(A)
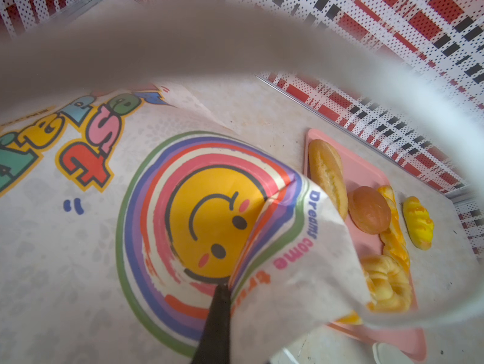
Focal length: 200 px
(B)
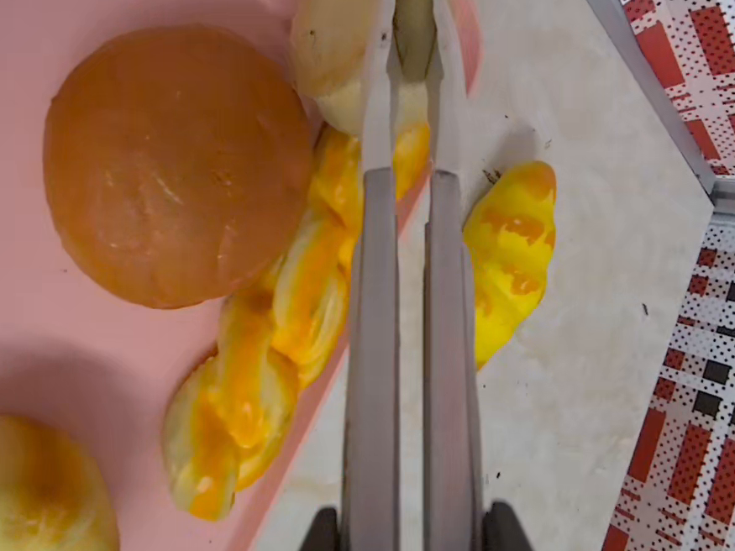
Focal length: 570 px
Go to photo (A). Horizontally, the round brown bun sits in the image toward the right.
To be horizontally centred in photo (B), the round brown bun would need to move right.
